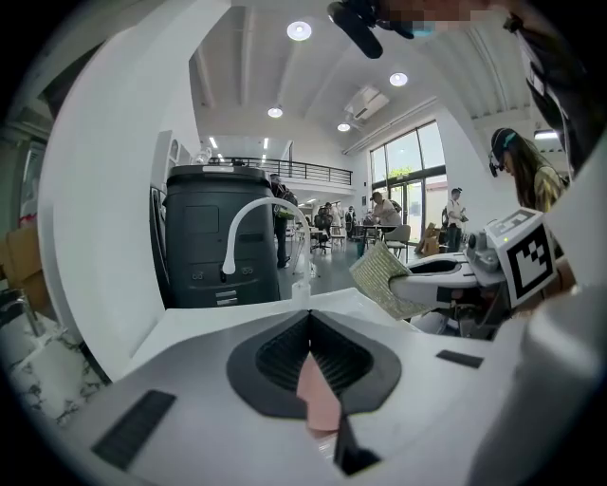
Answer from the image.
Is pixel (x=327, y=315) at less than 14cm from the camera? yes
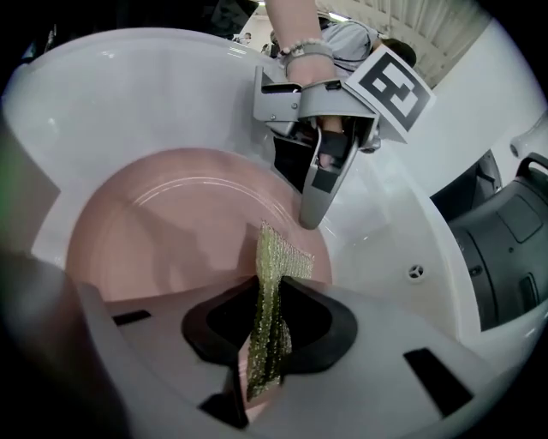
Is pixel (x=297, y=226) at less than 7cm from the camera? no
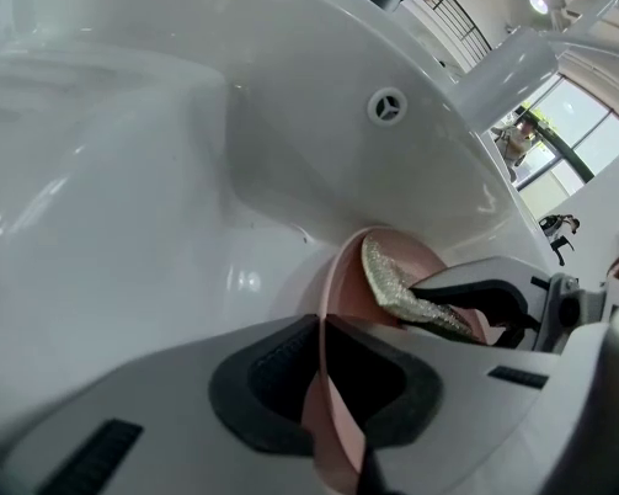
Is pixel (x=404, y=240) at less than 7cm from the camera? no
